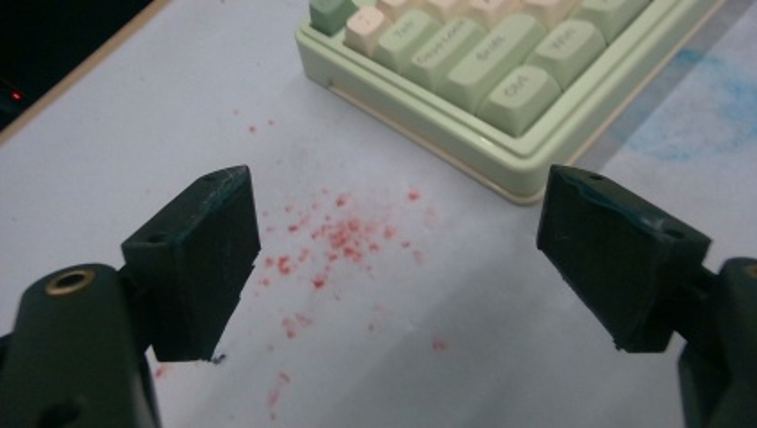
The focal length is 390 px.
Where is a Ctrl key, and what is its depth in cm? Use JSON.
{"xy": [527, 93], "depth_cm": 12.2}
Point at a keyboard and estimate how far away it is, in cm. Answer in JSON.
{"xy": [500, 79], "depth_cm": 13.3}
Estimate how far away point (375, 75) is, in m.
0.16
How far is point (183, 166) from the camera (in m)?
0.22
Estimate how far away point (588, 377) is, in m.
0.10
